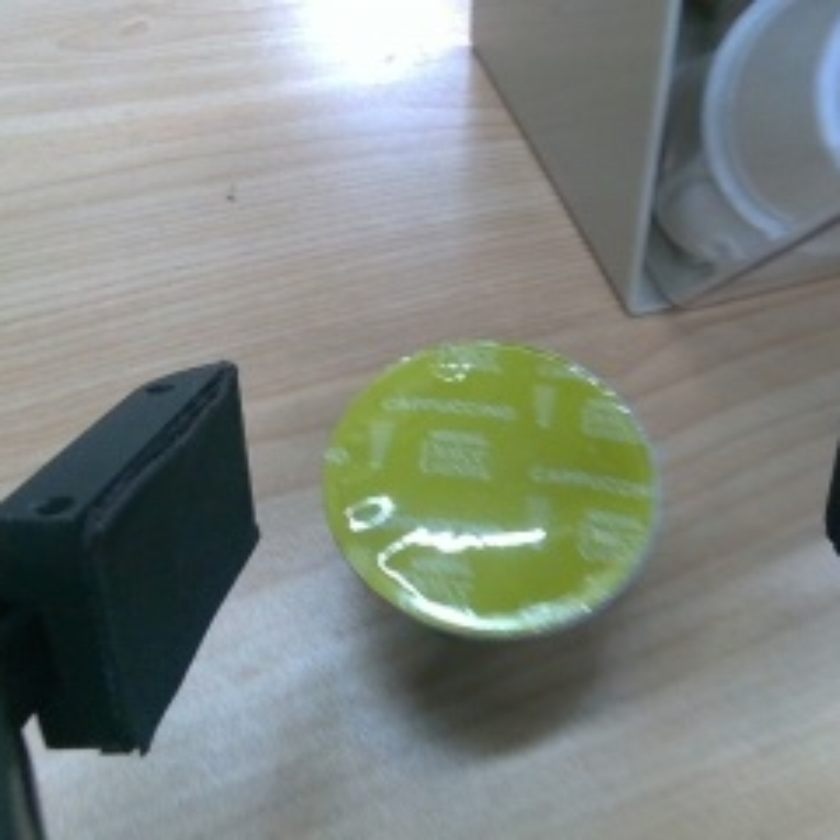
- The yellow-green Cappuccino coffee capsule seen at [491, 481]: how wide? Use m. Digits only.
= 0.052
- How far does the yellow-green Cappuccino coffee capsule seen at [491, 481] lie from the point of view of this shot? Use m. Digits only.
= 0.120
